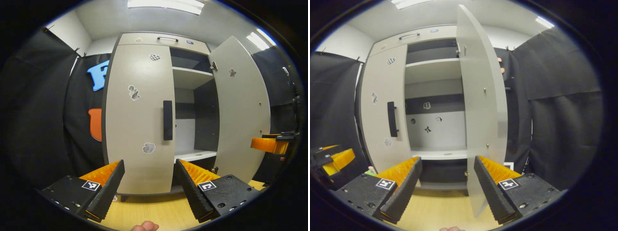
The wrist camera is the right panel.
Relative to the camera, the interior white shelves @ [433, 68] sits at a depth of 43 cm.
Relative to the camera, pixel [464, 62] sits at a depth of 30 cm.
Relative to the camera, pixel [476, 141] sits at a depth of 25 cm.
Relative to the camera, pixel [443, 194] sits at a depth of 52 cm.
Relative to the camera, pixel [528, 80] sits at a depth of 87 cm.
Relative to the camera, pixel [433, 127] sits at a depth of 64 cm.
